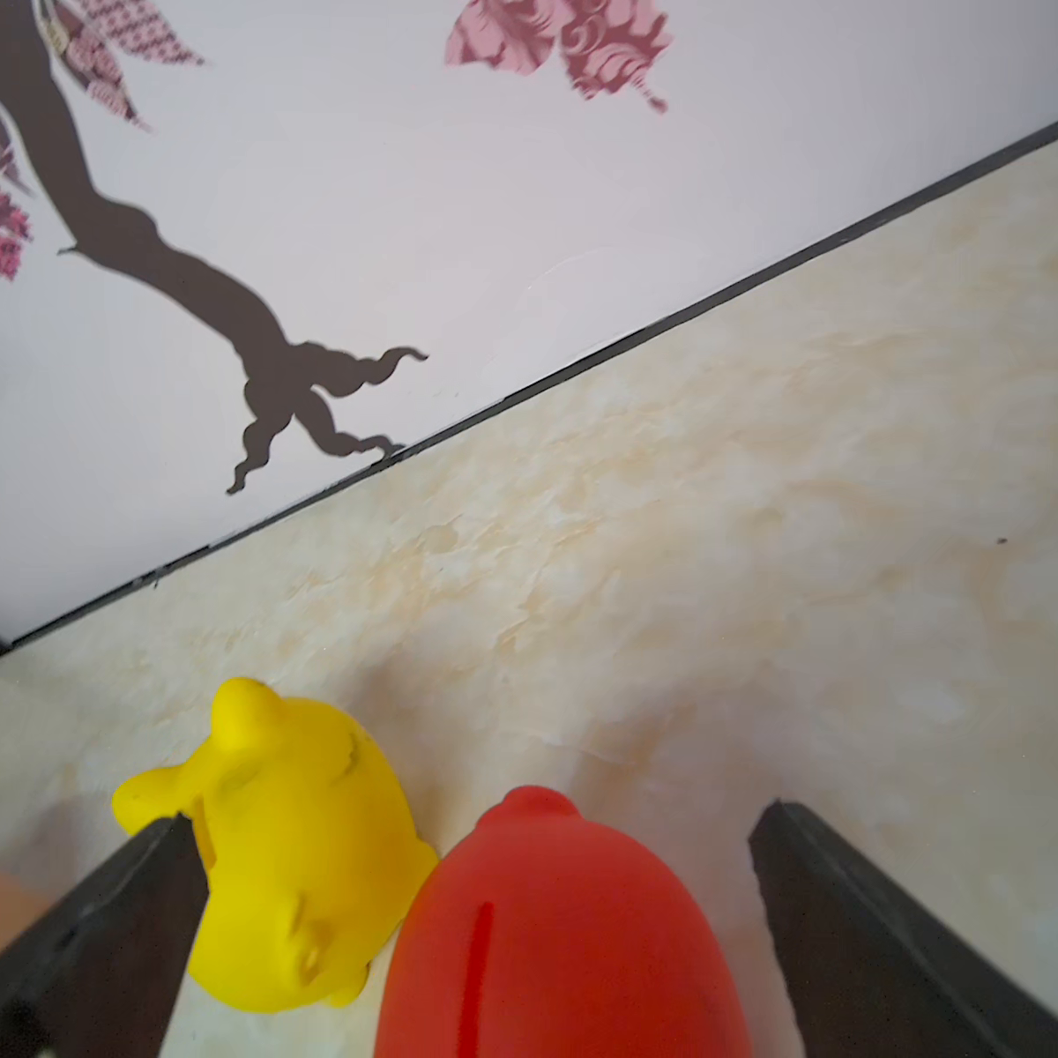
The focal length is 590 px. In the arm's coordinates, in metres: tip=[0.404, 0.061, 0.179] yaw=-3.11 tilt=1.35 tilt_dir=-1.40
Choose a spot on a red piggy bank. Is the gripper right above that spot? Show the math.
Red piggy bank: pixel (560, 926)
Where the gripper would land: (654, 971)
Error right in the image ≈ -0.018 m
Error up in the image ≈ 0.009 m
Image right, in the arm's axes = (cos(yaw), sin(yaw)) = (cos(-3.11), sin(-3.11)) = (-1.000, -0.032)
Image up, in the arm's axes = (-sin(yaw), cos(yaw)) = (0.032, -1.000)
Move = error right × image right + error up × image up = -0.018 × (-1.000, -0.032) + 0.009 × (0.032, -1.000) = (0.018, -0.008) m
Target = tip + move = (0.404, 0.061) + (0.018, -0.008) = (0.422, 0.053) m
Length of the move = √(0.018² + (-0.008)²) = 0.01970 m
Lined up (within 0.02 m)? 0.01970 < 0.02, so yes
